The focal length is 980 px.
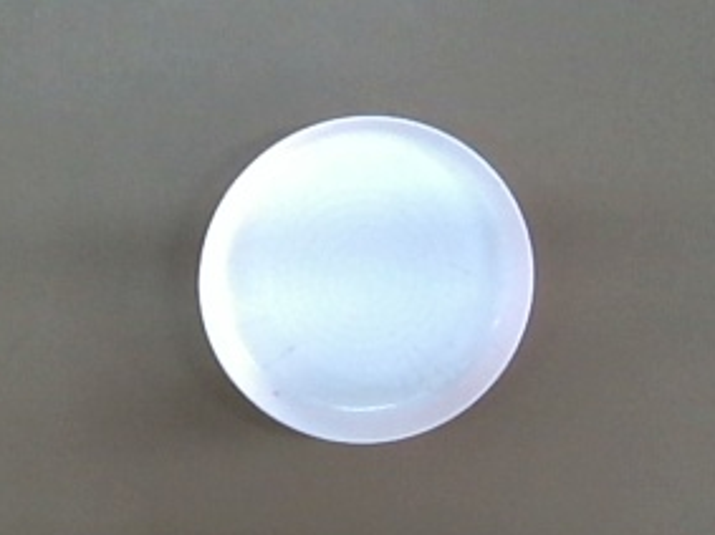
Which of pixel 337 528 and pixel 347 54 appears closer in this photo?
pixel 347 54

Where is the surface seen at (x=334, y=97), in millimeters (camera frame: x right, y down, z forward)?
(-13, -92, 540)

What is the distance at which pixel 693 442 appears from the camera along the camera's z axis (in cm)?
59.9

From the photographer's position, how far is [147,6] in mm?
522

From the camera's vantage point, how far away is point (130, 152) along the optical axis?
0.54 m

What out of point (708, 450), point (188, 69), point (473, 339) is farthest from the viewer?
point (708, 450)

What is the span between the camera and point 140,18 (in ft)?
1.71

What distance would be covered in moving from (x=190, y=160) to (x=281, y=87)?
64 mm

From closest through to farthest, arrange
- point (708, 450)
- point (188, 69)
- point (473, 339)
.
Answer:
point (188, 69)
point (473, 339)
point (708, 450)

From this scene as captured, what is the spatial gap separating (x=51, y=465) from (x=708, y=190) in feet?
1.35

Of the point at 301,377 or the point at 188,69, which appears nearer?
the point at 188,69

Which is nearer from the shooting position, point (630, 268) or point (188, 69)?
point (188, 69)

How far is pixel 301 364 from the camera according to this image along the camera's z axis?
0.56m

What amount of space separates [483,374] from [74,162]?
0.26 metres

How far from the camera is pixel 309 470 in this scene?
1.906ft

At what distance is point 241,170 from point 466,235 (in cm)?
13.1

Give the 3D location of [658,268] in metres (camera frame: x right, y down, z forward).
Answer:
(0.171, 0.001, 0.576)

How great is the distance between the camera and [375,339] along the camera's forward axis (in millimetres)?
565

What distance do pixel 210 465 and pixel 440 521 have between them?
0.14 metres

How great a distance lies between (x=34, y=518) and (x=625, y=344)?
0.37 metres

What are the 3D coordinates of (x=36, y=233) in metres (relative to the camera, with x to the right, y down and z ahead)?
(-0.180, -0.019, 0.538)

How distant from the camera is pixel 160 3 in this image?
0.52 m

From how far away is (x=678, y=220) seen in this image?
1.875 ft
